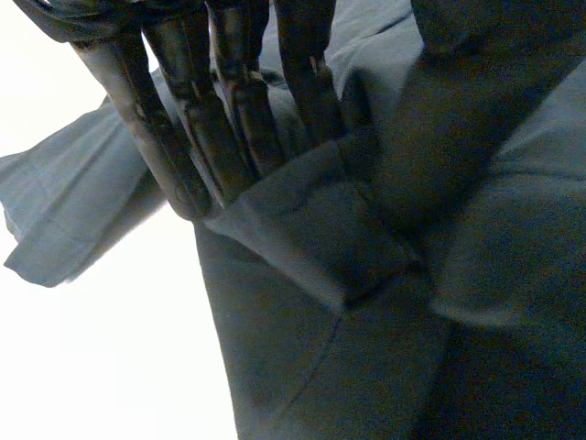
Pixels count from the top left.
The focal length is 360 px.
I need to know: is the surface at (4, 108) over 900 mm from the camera?
(a) No
(b) Yes
(a)
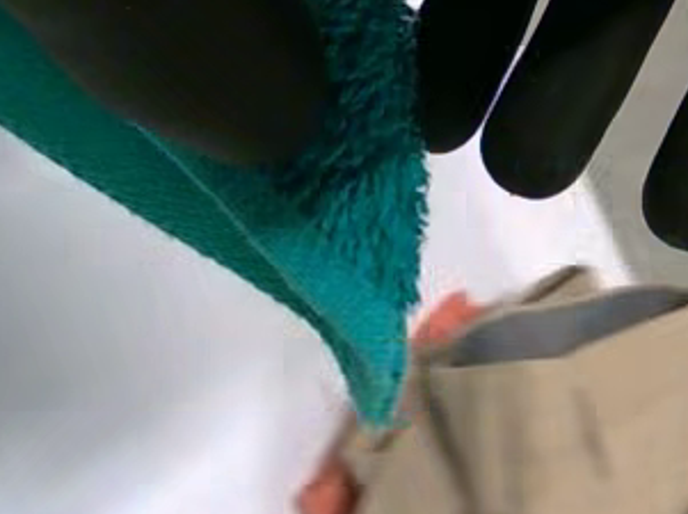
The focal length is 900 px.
I need to know: is the surface at (193, 467) over 200 mm from the camera?
(a) No
(b) Yes
(b)
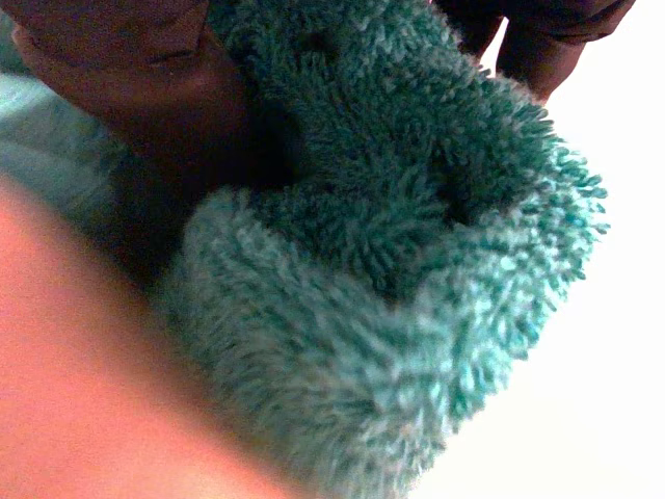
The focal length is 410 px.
I need to know: is the surface at (603, 282) over 210 mm from the camera?
(a) Yes
(b) No
(a)
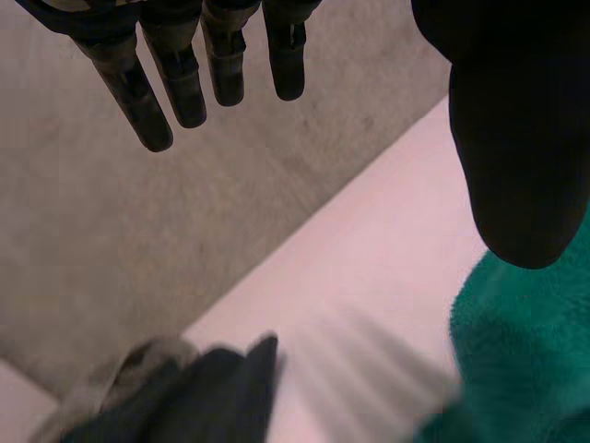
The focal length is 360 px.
I need to know: is the surface at (259, 343) over 800 mm from the camera?
(a) Yes
(b) No
(b)
